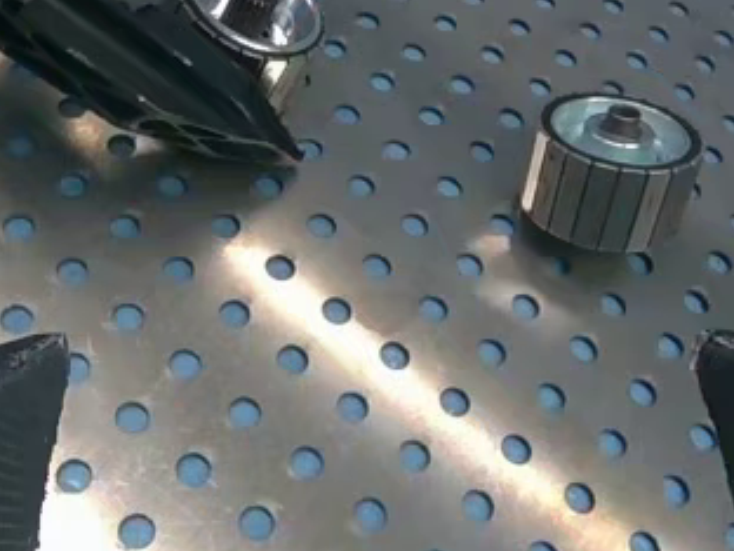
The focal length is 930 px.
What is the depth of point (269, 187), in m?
0.225
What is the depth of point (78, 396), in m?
0.186
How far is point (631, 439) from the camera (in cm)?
20.7
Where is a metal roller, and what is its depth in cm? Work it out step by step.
Position in the image: (612, 168)
Edge pixels: (532, 154), (689, 193)
Apparent size = √((689 - 532)² + (193 - 154)²) = 162 px
Physical size ≈ 3.6 cm
Depth = focal length · physical size / apparent size = 930 · 3.6 / 162 = 20.7 cm
